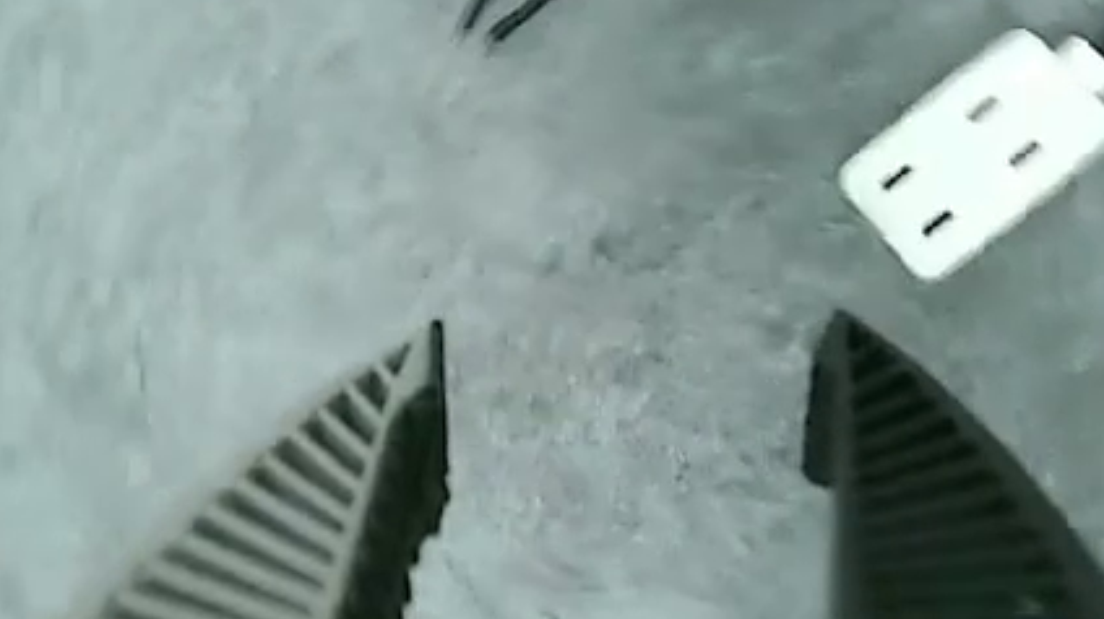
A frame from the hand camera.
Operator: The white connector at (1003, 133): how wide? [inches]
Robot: roughly 1.3 inches
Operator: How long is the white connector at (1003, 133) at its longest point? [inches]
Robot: roughly 2.3 inches
